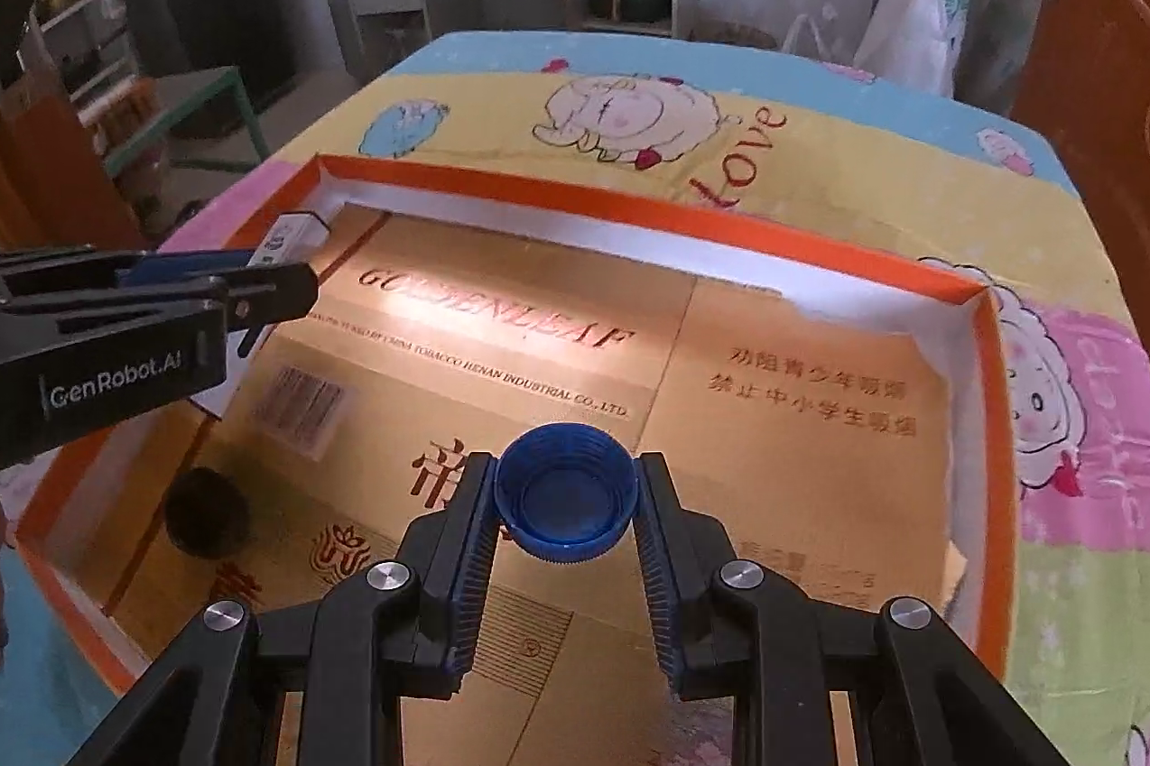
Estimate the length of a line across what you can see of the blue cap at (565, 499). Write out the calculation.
Actual span ≈ 2.9 cm
Edges: (565, 423), (565, 562)
Span in the image = 562 − 423 = 139 px
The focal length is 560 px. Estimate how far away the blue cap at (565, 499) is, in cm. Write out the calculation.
Depth = focal length × actual span ÷ span in the image = 560 × 2.9 ÷ 139 = 11.7 cm
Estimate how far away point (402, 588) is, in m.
0.071
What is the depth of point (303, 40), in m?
2.343
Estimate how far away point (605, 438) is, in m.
0.115
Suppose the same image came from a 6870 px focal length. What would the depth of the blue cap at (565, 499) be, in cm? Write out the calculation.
Depth = focal length × actual span ÷ span in the image = 6870 × 2.9 ÷ 139 = 143.3 cm
